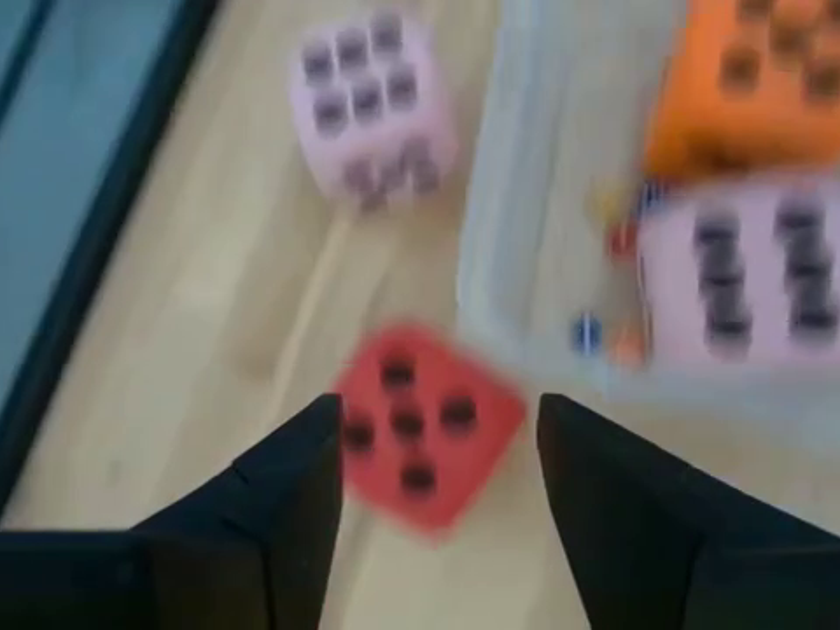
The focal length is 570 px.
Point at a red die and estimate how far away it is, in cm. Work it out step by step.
Pixel: (434, 413)
Opposite edges: (366, 499), (460, 356)
Apparent size = √((460 - 366)² + (499 - 356)²) = 171 px
True size ≈ 7.2 cm
Depth = focal length × true size / apparent size = 570 × 7.2 / 171 = 24.0 cm
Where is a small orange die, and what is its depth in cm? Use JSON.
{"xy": [781, 62], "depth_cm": 24.3}
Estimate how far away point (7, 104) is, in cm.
157.9
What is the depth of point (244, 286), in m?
0.353
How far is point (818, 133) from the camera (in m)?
0.232
